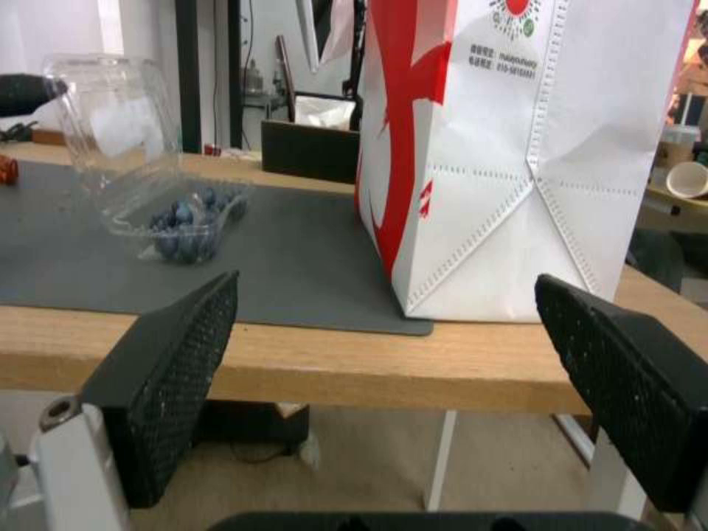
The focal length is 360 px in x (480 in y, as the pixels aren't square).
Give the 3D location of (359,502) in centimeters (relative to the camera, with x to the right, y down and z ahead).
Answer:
(1.8, 54.3, 110.1)

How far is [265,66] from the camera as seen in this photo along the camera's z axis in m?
2.633

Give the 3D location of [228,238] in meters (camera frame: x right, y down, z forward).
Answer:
(-0.144, -0.027, 0.408)

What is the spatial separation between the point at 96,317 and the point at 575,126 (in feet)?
1.202

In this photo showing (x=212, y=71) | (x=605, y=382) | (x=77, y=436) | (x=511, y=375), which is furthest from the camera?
(x=212, y=71)

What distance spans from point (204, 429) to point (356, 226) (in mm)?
1026

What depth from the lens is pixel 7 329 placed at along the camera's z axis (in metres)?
0.236

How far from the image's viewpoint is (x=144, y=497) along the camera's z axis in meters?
0.071

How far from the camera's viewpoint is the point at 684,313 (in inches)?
14.12

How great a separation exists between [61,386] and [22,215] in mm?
281

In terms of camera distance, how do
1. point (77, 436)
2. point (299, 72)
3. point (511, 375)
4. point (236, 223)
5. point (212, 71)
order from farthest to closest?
point (299, 72)
point (212, 71)
point (236, 223)
point (511, 375)
point (77, 436)

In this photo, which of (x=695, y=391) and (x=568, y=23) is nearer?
(x=695, y=391)

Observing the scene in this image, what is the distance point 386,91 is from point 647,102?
20.0 centimetres

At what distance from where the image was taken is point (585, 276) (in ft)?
0.964

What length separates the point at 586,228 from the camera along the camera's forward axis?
0.282 m

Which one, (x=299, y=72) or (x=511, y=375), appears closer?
(x=511, y=375)

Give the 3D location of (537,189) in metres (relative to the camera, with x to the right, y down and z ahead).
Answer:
(0.141, -0.046, 0.270)

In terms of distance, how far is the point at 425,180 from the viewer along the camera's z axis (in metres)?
0.256

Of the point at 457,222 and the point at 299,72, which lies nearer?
the point at 457,222

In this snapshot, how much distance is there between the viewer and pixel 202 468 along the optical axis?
1.132 meters

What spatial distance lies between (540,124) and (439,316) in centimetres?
13.1

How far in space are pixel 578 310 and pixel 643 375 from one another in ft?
0.072

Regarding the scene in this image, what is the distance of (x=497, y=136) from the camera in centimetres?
25.4
